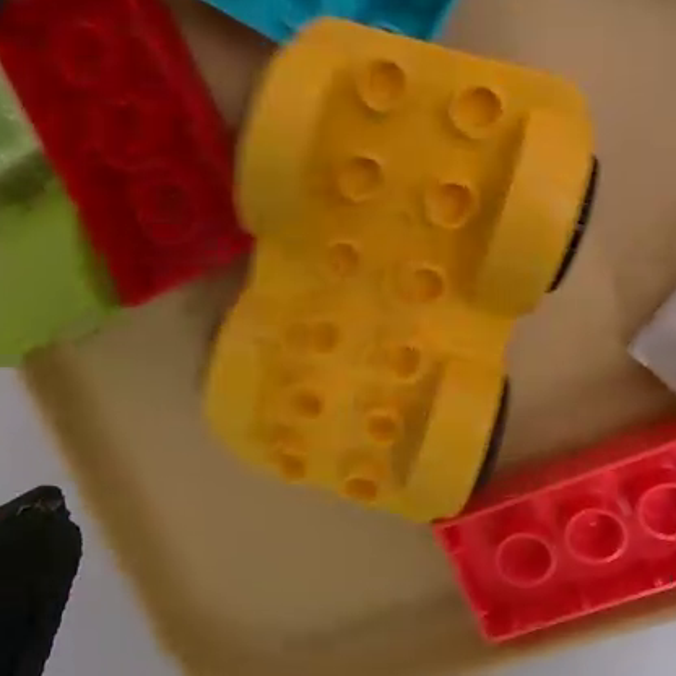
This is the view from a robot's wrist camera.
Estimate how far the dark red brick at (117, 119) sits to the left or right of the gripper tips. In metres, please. Roughly 0.053 metres to the left for the dark red brick at (117, 119).
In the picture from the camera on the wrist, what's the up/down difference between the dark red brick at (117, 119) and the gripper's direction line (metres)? Nudge it 0.048 metres up.
